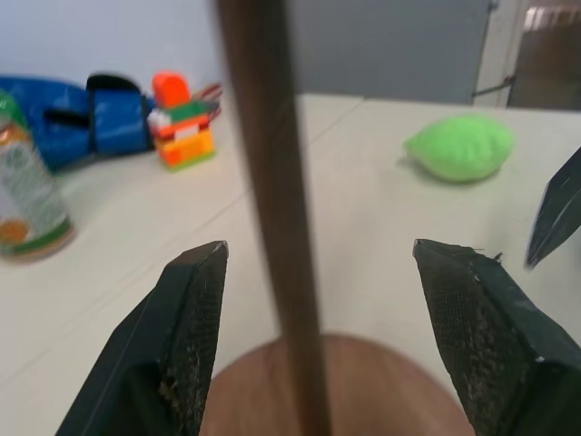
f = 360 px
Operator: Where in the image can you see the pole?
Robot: <273, 199>
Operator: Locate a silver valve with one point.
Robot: silver valve not found
